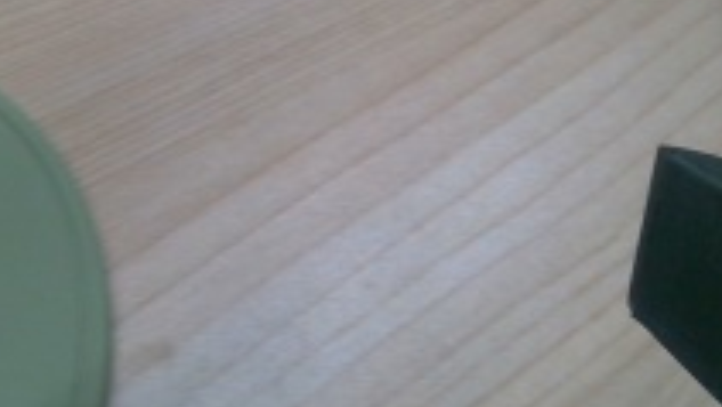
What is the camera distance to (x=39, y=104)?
0.164m

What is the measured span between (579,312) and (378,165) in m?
0.051

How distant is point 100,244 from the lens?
151 mm

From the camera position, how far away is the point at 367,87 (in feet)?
0.597

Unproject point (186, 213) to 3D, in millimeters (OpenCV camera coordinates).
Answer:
(-38, 2, 158)

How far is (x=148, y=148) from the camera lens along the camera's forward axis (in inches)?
6.45

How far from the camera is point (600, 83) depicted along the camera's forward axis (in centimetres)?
19.4

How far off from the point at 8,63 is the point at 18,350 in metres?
0.074

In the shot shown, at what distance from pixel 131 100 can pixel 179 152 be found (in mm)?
18

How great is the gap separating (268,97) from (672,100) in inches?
3.85

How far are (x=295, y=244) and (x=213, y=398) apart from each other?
0.036 m

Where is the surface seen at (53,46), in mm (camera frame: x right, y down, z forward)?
(-76, -39, 173)

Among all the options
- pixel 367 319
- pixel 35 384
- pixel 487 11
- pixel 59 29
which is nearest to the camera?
pixel 35 384

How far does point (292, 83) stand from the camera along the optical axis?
0.179 meters

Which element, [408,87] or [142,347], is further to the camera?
[408,87]

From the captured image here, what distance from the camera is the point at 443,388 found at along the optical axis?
0.152 m

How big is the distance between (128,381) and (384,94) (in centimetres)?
8.9

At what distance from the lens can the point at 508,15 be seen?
20.0 cm

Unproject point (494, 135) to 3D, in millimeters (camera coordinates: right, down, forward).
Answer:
(30, -16, 181)

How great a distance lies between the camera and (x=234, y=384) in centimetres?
14.4

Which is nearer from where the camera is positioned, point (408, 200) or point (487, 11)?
point (408, 200)

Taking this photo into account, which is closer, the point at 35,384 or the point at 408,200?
the point at 35,384

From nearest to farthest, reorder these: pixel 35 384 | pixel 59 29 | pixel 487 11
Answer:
1. pixel 35 384
2. pixel 59 29
3. pixel 487 11
